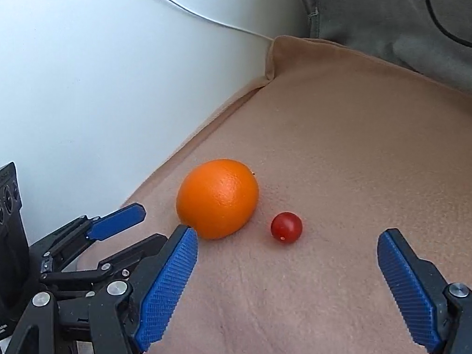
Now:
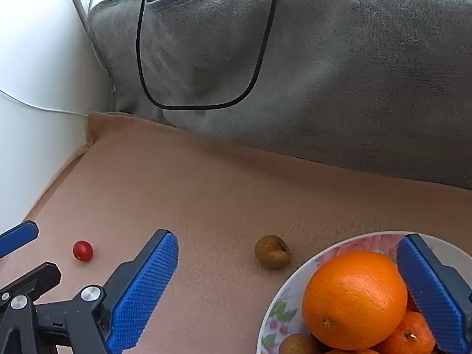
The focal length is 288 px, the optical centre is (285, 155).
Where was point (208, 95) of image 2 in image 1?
out of view
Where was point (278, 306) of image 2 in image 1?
out of view
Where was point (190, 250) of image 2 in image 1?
[471, 242]
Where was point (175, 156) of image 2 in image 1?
[423, 109]
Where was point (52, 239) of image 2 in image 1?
hidden
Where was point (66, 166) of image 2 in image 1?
[235, 100]
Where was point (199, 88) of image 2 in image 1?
out of view
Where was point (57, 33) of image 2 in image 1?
out of view
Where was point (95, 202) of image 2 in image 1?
[295, 154]
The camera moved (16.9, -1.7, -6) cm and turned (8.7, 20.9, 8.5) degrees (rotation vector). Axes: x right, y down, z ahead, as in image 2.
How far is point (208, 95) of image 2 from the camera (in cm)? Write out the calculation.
In image 1: out of view, so can't triangulate
Depth ≈ 29.2 cm
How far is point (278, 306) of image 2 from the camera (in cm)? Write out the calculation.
In image 1: out of view, so can't triangulate
Depth ≈ 18.3 cm
